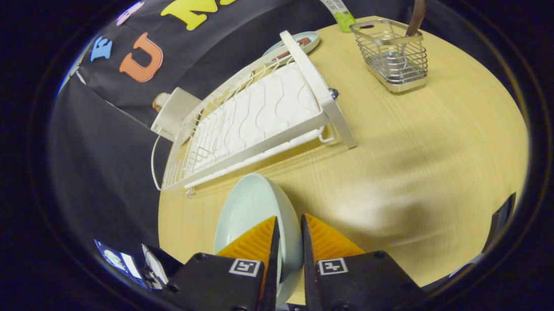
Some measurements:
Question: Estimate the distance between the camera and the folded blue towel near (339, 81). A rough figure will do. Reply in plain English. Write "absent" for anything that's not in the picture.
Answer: absent

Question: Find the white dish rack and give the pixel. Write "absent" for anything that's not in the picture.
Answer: (261, 118)

